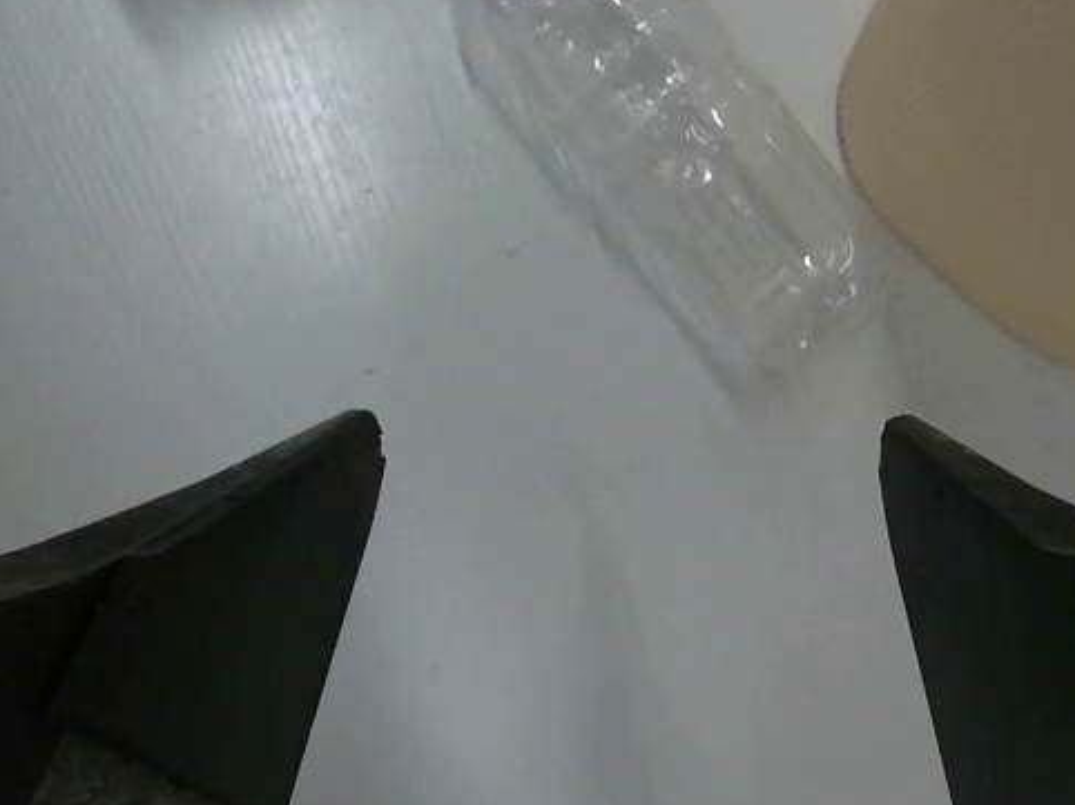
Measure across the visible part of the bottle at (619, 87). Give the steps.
True span ≈ 8.2 cm
Edge pixels: (533, 155), (714, 14)
Span in the image = √((714 − 533)² + (155 − 14)²) = 229 px
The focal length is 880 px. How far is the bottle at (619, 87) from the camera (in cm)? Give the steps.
Depth = focal length × true span / span in the image = 880 × 8.2 / 229 = 31.5 cm
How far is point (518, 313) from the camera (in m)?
0.305
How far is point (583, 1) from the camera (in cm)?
28.9
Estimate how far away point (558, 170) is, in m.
0.314
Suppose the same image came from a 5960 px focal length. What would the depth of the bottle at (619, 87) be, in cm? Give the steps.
Depth = focal length × true span / span in the image = 5960 × 8.2 / 229 = 213.4 cm
